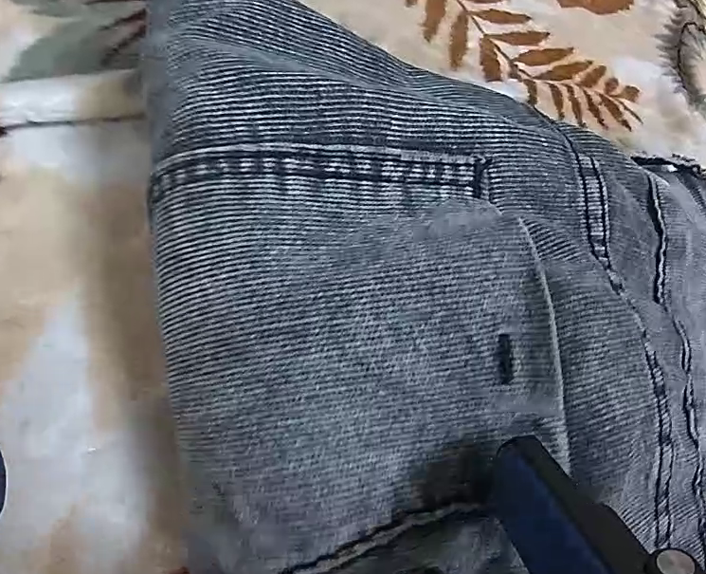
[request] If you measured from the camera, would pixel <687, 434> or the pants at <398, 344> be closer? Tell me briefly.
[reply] Of pixel <687, 434> and the pants at <398, 344>, the shallower in depth is the pants at <398, 344>.
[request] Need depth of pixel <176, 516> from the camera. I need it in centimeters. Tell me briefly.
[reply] The estimated depth of pixel <176, 516> from the camera is 13.3 cm.
